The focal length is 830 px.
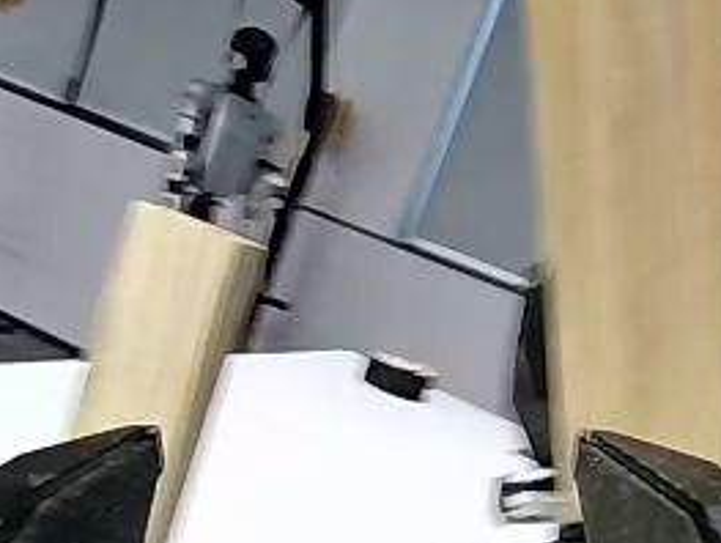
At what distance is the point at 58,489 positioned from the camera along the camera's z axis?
74 mm

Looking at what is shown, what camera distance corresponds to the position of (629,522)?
0.261ft

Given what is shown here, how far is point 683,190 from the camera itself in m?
0.17

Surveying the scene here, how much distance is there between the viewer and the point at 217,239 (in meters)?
0.20

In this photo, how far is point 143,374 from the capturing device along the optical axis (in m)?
0.20

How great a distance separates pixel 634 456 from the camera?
0.273 feet

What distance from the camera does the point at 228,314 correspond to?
0.21m

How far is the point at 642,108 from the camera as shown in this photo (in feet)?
0.56

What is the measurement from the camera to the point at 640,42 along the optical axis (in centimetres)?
17.1

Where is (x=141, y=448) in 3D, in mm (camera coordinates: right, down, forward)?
(-25, 20, 93)
